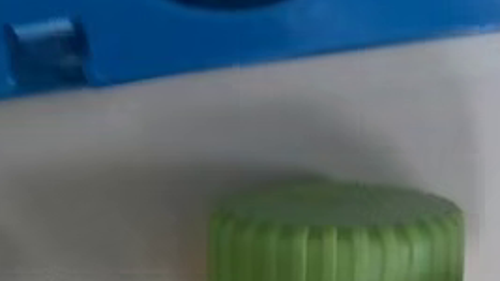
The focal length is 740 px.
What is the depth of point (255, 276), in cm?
9.7
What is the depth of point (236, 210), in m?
0.102
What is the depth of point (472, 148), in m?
0.117
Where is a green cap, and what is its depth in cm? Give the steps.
Location: (308, 253)
Endpoints: (210, 255), (463, 255)
Apparent size = 463 - 210 = 253 px
True size ≈ 3.4 cm
Distance = focal length · true size / apparent size = 740 · 3.4 / 253 = 9.9 cm
